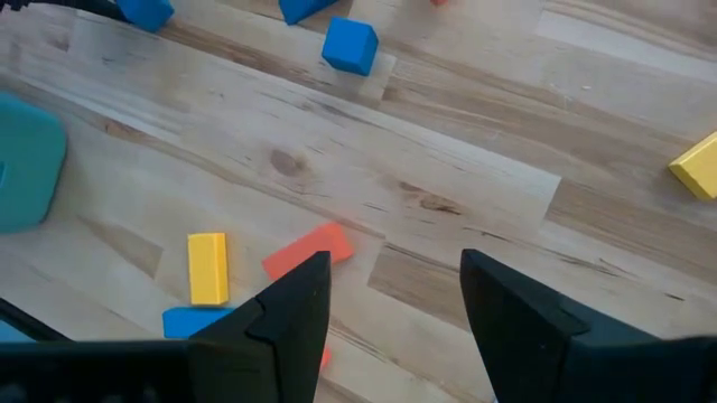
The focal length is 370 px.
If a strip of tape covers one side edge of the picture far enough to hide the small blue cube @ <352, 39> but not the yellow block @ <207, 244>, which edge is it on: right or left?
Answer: right
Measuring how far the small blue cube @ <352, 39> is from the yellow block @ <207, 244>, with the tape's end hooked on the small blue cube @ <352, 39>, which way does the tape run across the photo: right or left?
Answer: left
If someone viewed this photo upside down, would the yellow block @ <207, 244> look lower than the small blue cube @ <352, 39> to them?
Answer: no
